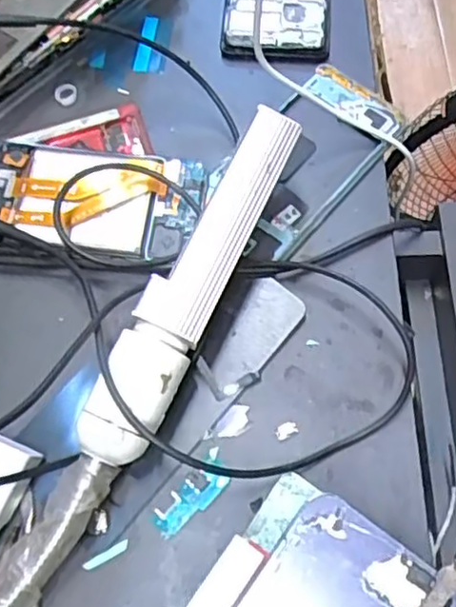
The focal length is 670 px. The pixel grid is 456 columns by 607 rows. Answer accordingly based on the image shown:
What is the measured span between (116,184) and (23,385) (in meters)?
0.125

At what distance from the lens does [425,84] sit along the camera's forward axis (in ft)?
4.308

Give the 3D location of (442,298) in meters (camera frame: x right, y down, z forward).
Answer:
(0.145, -0.003, 0.444)

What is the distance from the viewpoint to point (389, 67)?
1.409 m

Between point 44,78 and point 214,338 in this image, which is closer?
point 214,338

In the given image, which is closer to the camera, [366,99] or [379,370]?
[379,370]

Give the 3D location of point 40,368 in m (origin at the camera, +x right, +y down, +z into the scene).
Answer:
(-0.101, 0.034, 0.385)

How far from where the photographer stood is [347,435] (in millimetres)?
356

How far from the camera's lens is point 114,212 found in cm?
39.5

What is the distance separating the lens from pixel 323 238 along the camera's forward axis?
397 mm

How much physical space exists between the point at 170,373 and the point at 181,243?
9.0 centimetres

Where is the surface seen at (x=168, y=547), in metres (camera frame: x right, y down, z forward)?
(-0.027, 0.118, 0.345)

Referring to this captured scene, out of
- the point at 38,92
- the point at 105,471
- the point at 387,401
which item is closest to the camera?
the point at 105,471

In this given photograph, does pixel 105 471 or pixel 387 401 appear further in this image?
pixel 387 401

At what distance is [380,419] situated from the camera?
0.357m

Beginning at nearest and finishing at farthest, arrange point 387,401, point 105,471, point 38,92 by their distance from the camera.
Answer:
point 105,471
point 387,401
point 38,92

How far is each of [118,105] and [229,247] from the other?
0.501 feet

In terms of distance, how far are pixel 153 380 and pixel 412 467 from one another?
142mm

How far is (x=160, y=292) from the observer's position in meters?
0.334

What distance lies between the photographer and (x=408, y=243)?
16.32 inches

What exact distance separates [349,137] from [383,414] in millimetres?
176

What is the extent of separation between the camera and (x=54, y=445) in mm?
369

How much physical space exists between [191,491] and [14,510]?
86 millimetres
